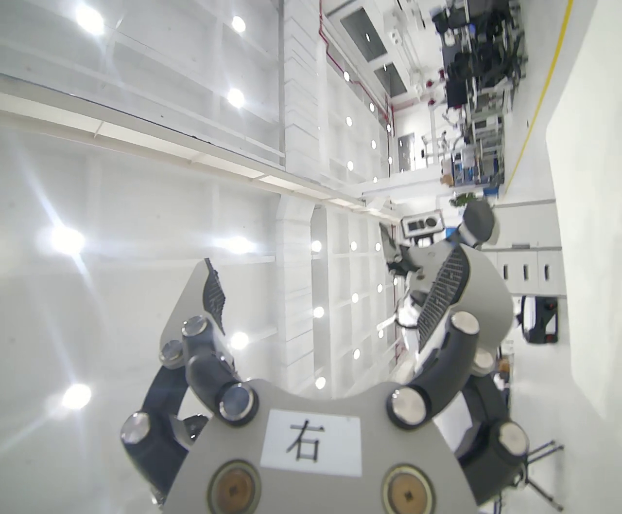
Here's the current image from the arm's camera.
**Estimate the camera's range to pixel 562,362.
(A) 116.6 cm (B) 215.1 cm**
(B) 215.1 cm

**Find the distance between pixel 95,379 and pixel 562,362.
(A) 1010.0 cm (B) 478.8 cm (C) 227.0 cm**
(B) 478.8 cm

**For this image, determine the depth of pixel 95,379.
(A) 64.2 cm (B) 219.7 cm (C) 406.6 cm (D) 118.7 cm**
(B) 219.7 cm

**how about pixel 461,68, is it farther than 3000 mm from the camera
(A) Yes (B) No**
(A) Yes

